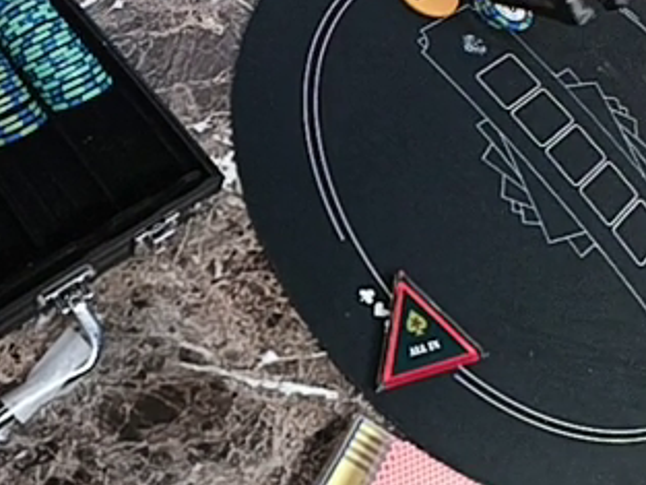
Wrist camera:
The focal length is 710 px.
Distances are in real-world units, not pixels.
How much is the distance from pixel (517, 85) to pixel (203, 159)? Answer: 25.1 cm
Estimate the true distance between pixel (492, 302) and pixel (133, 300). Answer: 20.9 cm
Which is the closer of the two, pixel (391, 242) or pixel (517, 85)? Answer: pixel (391, 242)
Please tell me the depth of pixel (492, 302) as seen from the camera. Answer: 41.7 cm
